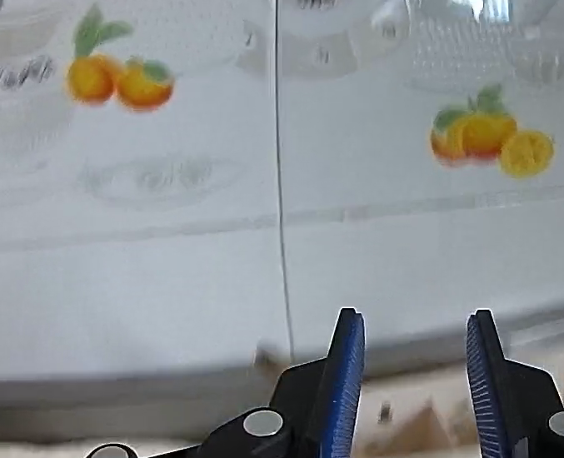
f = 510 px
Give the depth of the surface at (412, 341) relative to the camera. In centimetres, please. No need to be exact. Close to 38 centimetres.
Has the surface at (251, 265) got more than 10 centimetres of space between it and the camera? Yes.
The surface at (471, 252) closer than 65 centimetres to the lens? Yes.
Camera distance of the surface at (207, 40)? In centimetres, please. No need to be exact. It's about 28 centimetres away.
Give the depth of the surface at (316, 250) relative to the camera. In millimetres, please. I'd say 340 millimetres.
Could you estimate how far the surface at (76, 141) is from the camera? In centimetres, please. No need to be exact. It's roughly 29 centimetres from the lens.
